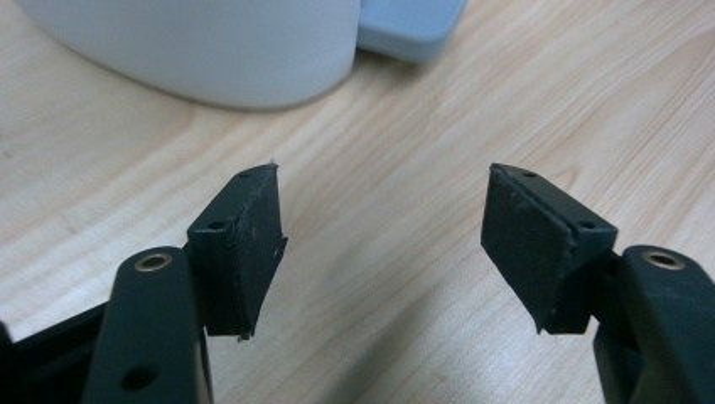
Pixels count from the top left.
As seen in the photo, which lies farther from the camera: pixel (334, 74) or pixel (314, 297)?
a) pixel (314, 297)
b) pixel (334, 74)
b) pixel (334, 74)
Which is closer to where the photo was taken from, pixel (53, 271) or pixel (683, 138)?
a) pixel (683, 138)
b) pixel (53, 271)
b) pixel (53, 271)
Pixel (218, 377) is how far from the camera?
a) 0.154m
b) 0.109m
b) 0.109m
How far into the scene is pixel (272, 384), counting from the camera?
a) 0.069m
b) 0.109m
b) 0.109m
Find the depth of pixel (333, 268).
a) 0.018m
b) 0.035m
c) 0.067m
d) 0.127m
d) 0.127m
